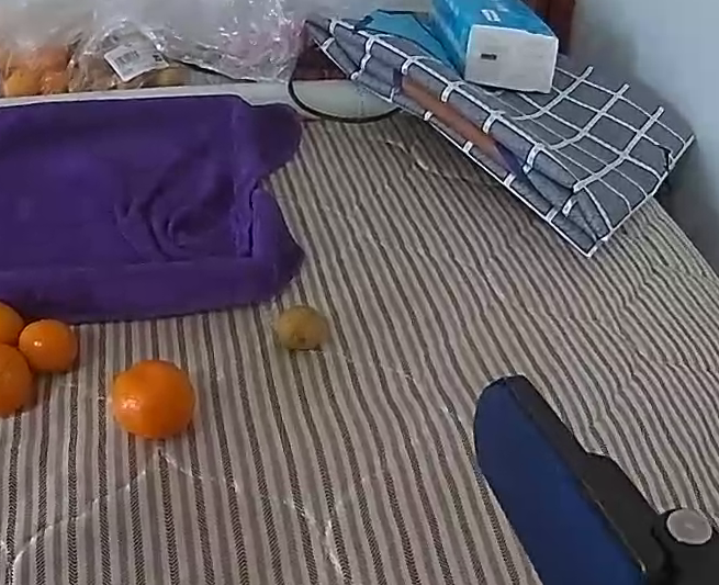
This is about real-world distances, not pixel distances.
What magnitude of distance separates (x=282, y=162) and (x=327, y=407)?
0.765ft

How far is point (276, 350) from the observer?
39.8 cm

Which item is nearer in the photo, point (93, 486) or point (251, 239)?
point (93, 486)

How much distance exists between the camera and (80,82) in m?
0.55

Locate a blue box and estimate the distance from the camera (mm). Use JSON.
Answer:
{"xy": [498, 36], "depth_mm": 553}

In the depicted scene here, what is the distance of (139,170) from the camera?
0.49 metres

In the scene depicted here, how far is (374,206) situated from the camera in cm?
50.7

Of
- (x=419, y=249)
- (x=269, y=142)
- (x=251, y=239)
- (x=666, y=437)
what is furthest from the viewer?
(x=269, y=142)

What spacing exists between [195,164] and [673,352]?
1.246 feet

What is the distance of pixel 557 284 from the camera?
18.25 inches

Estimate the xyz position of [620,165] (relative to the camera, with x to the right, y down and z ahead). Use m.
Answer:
(0.227, -0.098, 0.541)

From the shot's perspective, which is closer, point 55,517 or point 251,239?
point 55,517

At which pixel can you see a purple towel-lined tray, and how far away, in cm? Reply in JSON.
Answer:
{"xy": [43, 206], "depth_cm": 45.5}

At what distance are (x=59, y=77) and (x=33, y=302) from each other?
287 millimetres

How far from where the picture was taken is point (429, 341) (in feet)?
1.37

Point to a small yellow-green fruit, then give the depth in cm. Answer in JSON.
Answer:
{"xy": [299, 328], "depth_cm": 38.8}

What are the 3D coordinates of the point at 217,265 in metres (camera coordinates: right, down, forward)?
(-0.083, -0.016, 0.393)

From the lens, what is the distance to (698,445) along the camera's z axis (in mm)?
375

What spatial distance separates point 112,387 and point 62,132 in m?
0.27

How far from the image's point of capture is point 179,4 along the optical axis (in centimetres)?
56.0
